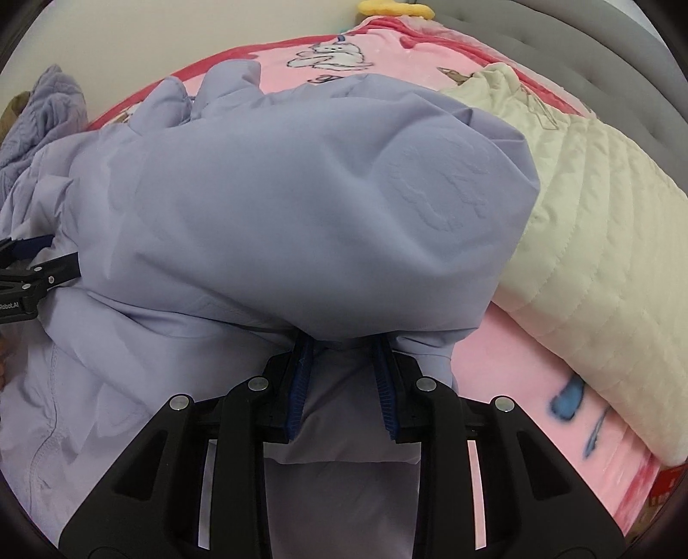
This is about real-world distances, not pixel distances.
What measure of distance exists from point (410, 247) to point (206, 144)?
0.243 feet

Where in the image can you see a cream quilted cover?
[580,214]

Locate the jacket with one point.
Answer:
[279, 214]

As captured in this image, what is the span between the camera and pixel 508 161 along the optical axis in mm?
68

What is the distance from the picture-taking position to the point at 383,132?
0.070 metres

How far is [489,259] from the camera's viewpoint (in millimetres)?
75

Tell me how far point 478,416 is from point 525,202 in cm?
7.0

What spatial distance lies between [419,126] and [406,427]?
8.8cm

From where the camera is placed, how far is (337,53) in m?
0.476

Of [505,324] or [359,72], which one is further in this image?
[359,72]

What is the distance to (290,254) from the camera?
74 mm

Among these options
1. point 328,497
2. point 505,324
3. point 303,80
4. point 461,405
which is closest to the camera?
point 461,405

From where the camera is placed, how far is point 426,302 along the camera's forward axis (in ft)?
0.252

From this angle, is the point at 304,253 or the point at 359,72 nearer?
the point at 304,253

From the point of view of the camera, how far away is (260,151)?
0.228ft

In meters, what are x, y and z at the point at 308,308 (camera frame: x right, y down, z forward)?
(-0.011, 0.011, 0.081)

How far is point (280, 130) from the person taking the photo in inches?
2.73

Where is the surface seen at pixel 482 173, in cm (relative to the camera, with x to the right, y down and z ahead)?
(4.2, -3.0, 6.8)

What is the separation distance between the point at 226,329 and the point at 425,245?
0.080 metres
